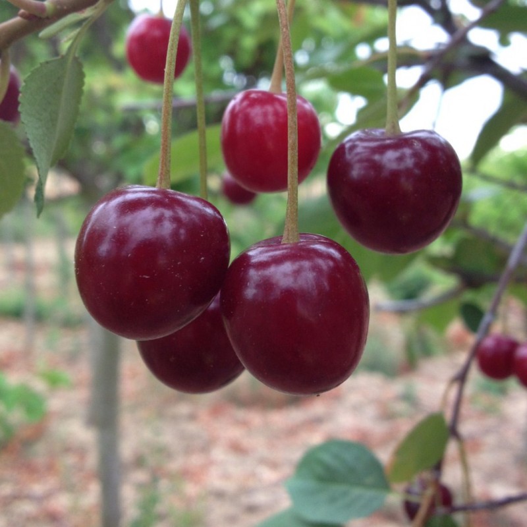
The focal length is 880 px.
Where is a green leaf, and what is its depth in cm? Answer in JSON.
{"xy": [51, 112], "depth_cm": 14.5}
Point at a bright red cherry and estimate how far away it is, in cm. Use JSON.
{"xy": [296, 313], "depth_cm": 12.9}
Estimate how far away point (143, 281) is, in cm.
13.0
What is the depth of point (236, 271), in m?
0.132
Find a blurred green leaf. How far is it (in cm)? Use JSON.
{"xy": [188, 157], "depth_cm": 22.6}
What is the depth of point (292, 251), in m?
0.131
